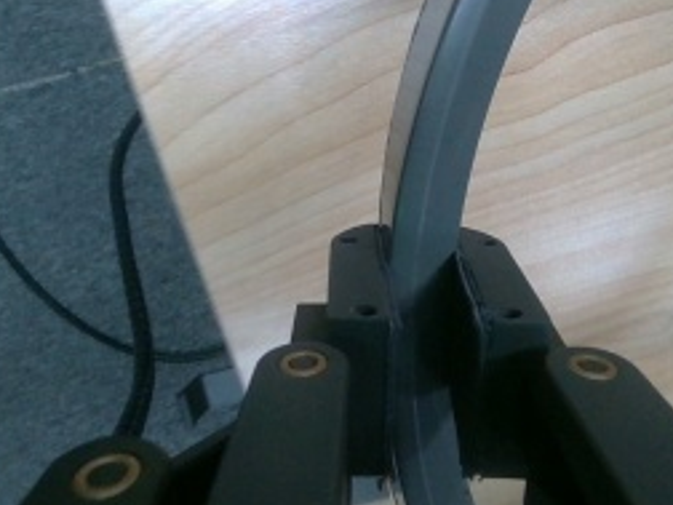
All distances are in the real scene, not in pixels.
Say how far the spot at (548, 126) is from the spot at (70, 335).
797 millimetres
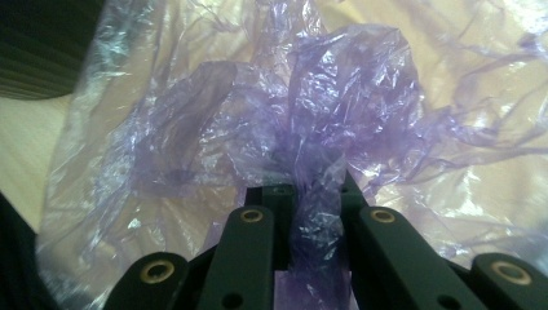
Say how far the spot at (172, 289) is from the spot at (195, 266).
10 millimetres
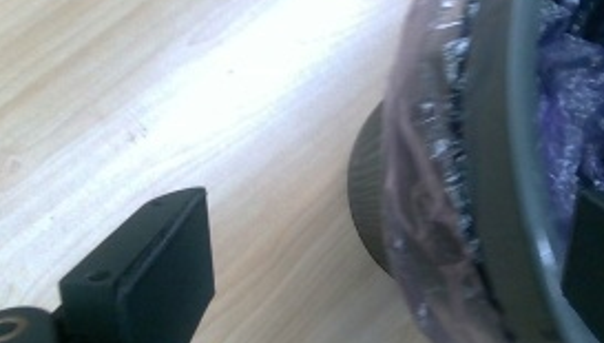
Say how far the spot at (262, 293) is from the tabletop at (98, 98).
195 millimetres
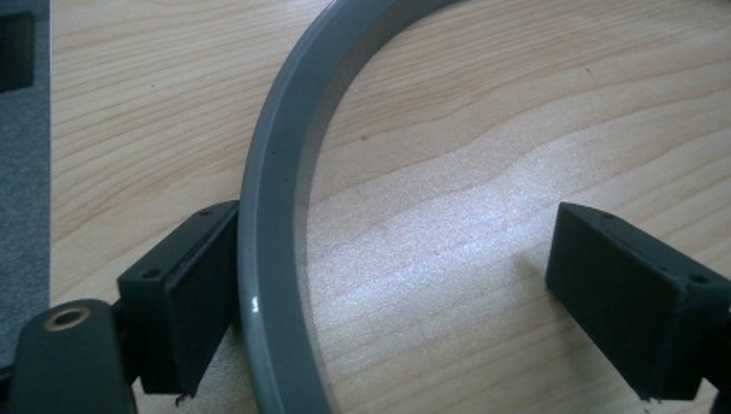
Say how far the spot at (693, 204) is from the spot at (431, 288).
86 millimetres
